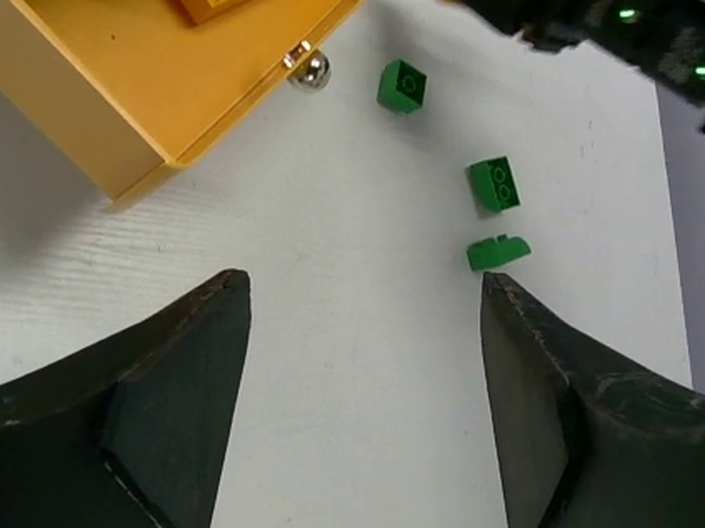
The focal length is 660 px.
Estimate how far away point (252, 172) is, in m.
0.451
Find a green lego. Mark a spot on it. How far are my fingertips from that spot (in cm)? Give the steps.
Where the fingertips would meet: at (362, 286), depth ≈ 14.9 cm
Green lego: at (404, 85), depth ≈ 53.5 cm
Ahead = object depth - fingertip depth = 53.5 - 14.9 = 38.6 cm
Right of the fingertips ≈ 2.0 cm
Down from the fingertips ≈ -12.1 cm
Straight-line distance = sqrt(ahead^2 + right^2 + down^2) = sqrt(38.6^2 + 2.0^2 + (-12.1)^2) = 40.5 cm
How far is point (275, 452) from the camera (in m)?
0.422
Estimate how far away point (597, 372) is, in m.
0.087
